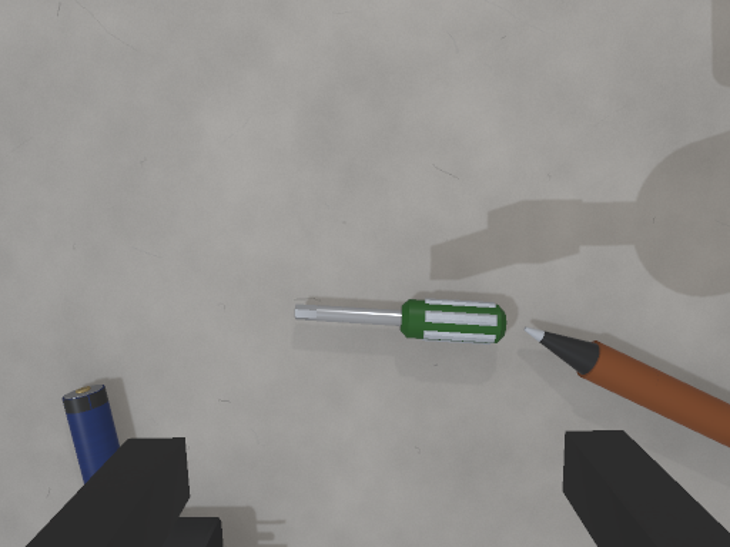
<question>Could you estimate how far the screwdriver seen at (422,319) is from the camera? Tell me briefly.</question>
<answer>Estimated at 0.227 m.</answer>
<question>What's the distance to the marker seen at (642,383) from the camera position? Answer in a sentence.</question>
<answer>The camera is 0.228 m from the marker seen at (642,383).</answer>
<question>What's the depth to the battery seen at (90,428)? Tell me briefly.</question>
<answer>Roughly 0.239 m.</answer>
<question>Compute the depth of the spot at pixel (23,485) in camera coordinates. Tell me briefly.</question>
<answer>Approximately 0.263 m.</answer>
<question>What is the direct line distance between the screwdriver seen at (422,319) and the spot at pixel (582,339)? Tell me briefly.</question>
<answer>0.079 m</answer>
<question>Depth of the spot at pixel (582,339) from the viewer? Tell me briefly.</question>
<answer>Estimated at 0.245 m.</answer>
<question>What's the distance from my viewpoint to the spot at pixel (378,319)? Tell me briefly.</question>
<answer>Estimated at 0.233 m.</answer>
